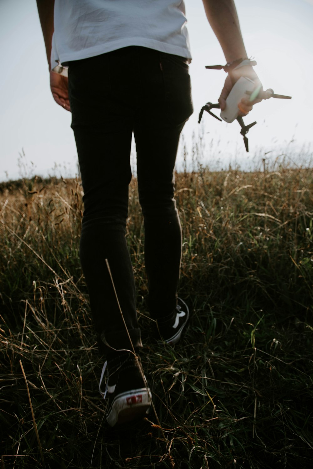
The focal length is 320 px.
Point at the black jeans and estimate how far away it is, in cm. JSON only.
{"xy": [108, 178], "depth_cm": 83.3}
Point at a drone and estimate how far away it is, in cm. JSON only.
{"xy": [236, 98], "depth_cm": 91.3}
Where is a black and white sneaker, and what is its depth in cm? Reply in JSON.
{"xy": [125, 390], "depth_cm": 77.8}
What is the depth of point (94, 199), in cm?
84.6
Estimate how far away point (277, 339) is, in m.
1.105
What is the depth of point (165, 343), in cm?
108.9
